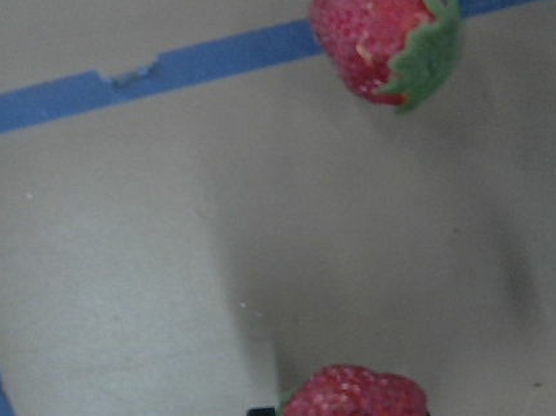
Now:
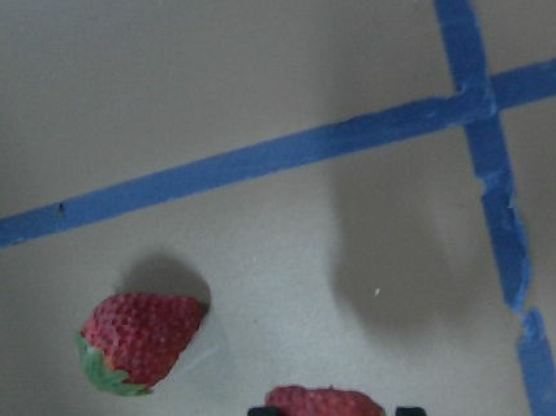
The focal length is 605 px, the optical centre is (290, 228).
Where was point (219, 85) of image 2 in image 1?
out of view
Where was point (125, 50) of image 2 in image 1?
out of view
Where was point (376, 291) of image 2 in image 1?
out of view
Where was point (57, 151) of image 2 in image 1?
out of view
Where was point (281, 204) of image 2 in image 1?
out of view
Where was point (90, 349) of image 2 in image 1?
out of view
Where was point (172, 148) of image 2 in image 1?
out of view
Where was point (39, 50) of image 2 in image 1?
out of view
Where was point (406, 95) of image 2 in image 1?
out of view
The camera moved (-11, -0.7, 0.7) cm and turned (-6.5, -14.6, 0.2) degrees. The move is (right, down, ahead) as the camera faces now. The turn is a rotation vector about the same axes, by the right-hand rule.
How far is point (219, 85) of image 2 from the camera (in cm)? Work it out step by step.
In image 1: out of view, so can't triangulate
Depth by eye ≈ 18.3 cm
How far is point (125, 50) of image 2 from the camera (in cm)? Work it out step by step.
In image 1: out of view, so can't triangulate
Depth by eye ≈ 18.7 cm
